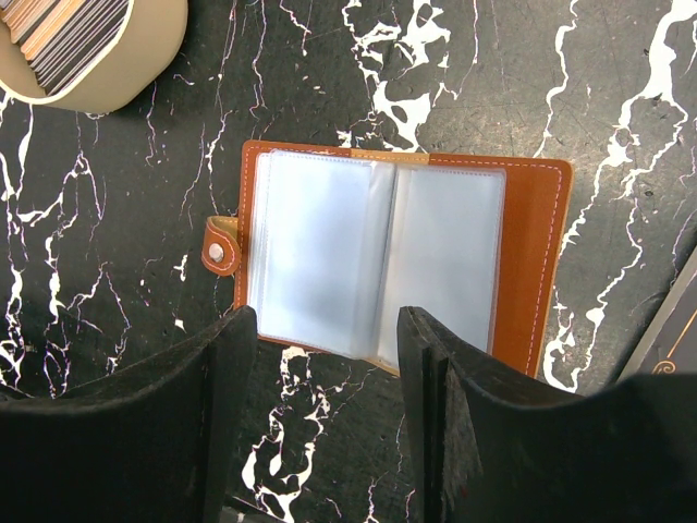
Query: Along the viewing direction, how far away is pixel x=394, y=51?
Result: 194mm
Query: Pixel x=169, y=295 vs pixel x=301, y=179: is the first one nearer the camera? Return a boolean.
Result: false
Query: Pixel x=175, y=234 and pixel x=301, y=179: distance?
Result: 88mm
